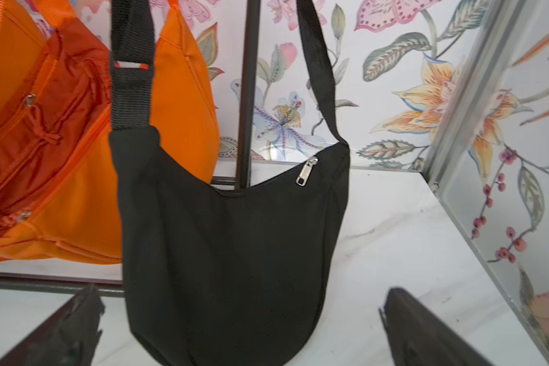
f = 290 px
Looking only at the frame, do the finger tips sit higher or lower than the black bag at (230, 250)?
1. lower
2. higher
1. lower
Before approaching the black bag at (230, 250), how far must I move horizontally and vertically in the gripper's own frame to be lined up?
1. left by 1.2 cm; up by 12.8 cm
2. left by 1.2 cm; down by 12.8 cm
2. left by 1.2 cm; down by 12.8 cm
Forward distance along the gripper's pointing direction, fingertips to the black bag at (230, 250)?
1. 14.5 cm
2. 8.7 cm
1. 14.5 cm
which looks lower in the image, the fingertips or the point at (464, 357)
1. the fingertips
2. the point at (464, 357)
2. the point at (464, 357)
